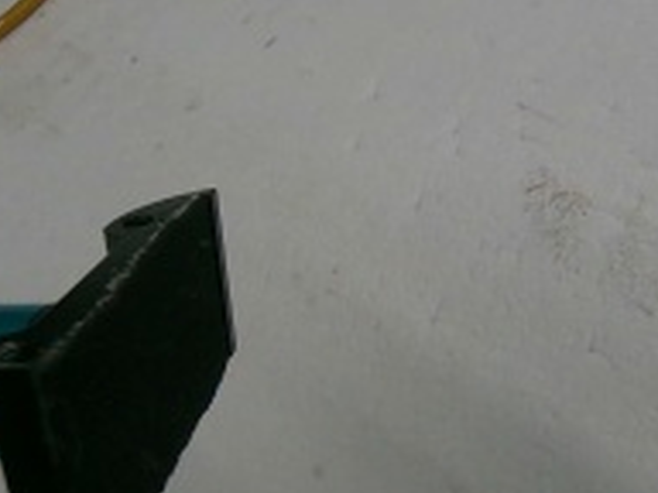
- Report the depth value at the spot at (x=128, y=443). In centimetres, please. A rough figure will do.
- 8 cm
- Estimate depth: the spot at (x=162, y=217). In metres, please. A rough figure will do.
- 0.09 m
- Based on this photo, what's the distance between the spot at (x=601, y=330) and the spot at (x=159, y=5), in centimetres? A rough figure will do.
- 18 cm
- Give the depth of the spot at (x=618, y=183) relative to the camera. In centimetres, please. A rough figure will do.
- 19 cm
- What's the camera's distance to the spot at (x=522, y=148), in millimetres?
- 199 mm
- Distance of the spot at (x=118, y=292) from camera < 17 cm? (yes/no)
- yes
